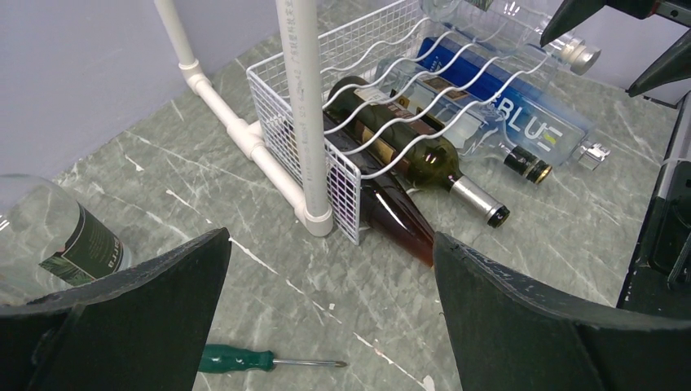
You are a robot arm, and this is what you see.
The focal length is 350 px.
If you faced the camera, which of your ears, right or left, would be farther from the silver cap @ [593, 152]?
right
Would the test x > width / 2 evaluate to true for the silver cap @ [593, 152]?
yes
